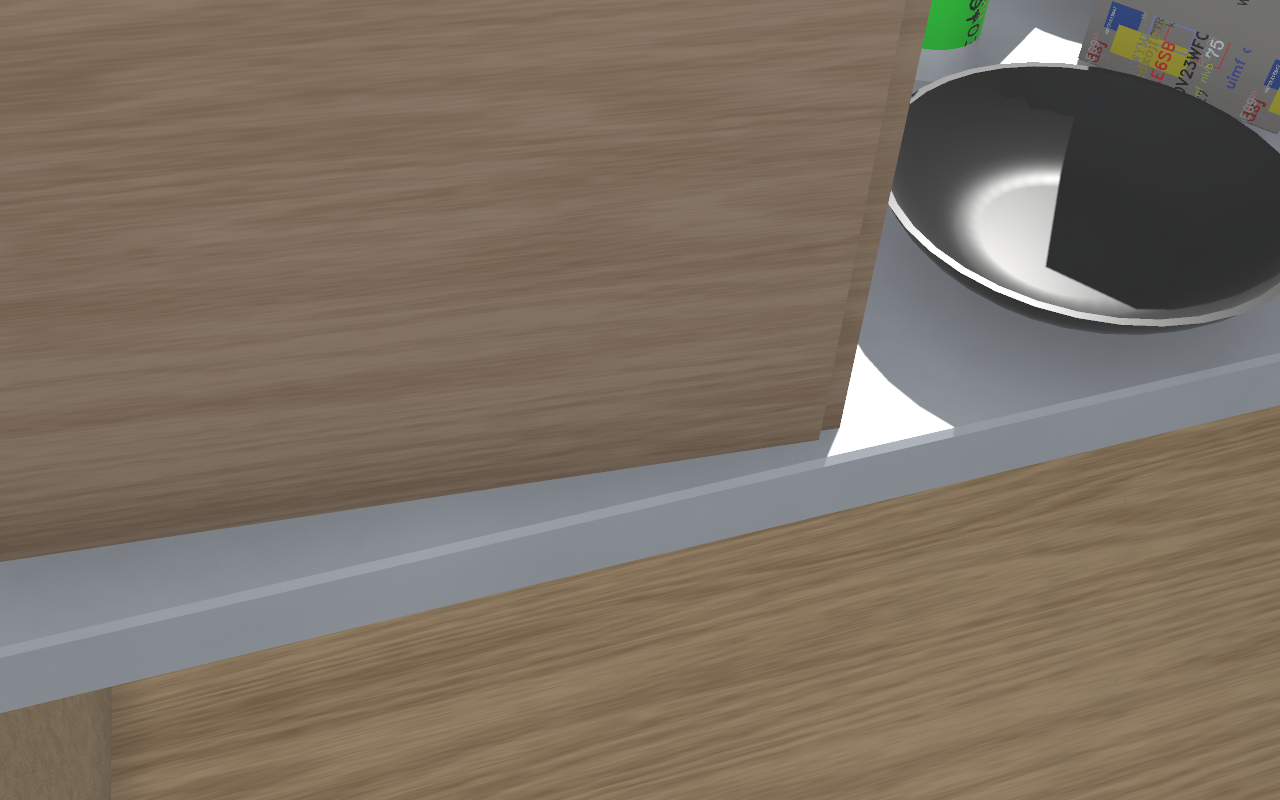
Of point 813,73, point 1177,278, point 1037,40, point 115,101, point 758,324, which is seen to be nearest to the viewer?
point 115,101

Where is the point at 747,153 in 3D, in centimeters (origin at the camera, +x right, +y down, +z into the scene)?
(2.5, -5.8, 27.1)

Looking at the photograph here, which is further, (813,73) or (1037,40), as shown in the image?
(1037,40)

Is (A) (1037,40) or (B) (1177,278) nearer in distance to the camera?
(B) (1177,278)

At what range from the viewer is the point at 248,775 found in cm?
102.4

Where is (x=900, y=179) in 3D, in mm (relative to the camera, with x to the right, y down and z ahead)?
(93, -79, 413)

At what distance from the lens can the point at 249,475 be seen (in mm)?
318

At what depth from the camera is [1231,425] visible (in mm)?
1318

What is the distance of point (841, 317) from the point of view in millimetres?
319

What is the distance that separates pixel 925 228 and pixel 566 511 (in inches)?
6.64

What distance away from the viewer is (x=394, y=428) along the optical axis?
1.036ft

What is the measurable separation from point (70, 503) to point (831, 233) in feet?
0.704

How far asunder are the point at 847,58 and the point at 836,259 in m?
0.060

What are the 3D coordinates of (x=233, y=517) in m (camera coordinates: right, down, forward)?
(-0.116, 0.033, 0.329)

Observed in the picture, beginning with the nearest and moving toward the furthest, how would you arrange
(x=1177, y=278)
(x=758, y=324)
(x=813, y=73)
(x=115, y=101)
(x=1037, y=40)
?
1. (x=115, y=101)
2. (x=813, y=73)
3. (x=758, y=324)
4. (x=1177, y=278)
5. (x=1037, y=40)

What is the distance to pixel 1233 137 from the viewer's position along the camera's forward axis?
0.421 meters

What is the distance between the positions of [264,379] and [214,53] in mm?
92

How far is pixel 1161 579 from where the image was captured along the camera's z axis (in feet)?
3.860

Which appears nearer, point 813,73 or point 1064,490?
point 813,73

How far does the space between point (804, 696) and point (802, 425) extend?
2.584 ft

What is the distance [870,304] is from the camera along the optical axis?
0.399 metres

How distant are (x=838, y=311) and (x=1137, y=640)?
95.4cm

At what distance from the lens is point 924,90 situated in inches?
17.03
